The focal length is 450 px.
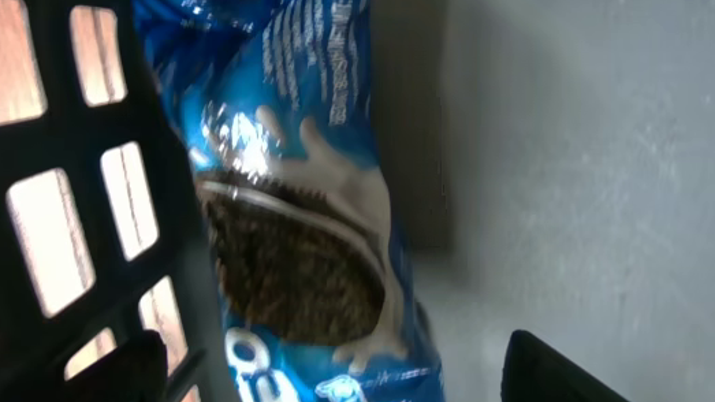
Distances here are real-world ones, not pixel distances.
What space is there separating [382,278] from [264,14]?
64 mm

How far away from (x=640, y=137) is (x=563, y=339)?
59mm

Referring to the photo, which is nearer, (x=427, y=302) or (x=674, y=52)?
(x=674, y=52)

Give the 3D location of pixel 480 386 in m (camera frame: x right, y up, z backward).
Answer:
(0.038, -0.057, -0.139)

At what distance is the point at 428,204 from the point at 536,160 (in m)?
0.029

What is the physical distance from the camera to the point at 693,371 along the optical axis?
0.130 m

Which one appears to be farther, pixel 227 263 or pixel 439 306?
pixel 439 306

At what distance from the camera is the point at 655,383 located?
0.132 meters

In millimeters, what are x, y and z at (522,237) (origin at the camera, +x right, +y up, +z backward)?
(44, -10, -121)

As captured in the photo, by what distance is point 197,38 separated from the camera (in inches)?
3.89

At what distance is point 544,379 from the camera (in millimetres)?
74

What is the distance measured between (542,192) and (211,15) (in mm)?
91

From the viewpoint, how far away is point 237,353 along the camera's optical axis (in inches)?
4.17

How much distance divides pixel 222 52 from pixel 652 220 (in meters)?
0.113

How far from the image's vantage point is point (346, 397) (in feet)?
0.354

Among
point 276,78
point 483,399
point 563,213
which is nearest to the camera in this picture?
point 276,78

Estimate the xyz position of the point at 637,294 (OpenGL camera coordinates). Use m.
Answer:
(0.075, -0.025, -0.124)

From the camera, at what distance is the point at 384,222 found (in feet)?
0.330

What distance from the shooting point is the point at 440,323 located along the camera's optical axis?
0.133 meters

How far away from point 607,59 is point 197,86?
9.4cm

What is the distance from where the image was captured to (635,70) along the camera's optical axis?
10.6cm

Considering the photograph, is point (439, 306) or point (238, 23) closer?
point (238, 23)

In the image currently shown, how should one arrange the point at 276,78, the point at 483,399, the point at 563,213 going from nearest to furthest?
the point at 276,78 → the point at 563,213 → the point at 483,399
